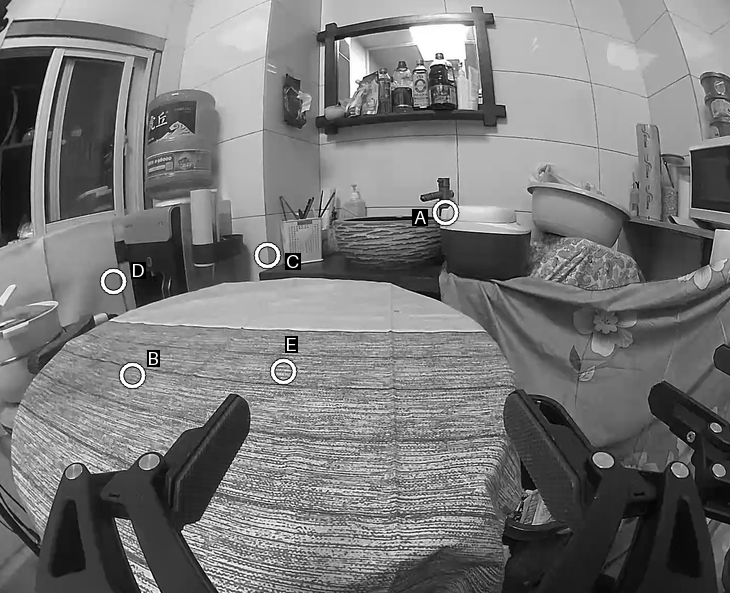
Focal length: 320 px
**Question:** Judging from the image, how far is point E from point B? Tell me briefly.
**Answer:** Estimated: 0.225 m.

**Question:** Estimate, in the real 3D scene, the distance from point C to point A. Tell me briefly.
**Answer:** Looks like 0.606 m.

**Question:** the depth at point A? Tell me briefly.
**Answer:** 0.787 m or so.

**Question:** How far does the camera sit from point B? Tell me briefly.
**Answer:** 0.343 m, roughly.

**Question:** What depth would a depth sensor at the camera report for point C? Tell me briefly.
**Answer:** Maybe 1.046 m.

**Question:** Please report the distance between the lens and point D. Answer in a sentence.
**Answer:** Point D sits about 0.884 m away.

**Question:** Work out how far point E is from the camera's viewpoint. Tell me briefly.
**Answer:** Roughly 0.377 m from the viewpoint.

